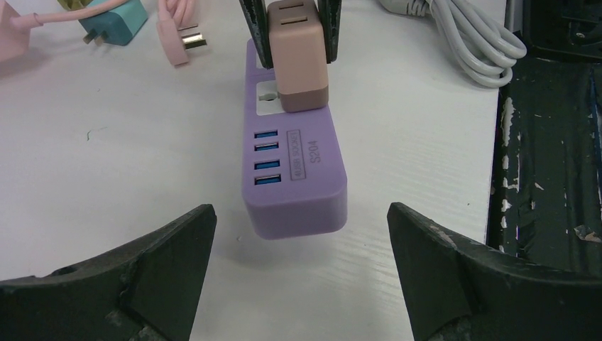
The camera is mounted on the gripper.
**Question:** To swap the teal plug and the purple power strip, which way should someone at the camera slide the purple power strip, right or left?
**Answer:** left

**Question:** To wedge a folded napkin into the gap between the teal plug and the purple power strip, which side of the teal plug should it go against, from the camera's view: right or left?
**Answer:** right

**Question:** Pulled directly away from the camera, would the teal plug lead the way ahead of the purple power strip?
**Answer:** yes

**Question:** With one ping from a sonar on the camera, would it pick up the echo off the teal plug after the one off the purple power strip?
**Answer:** yes

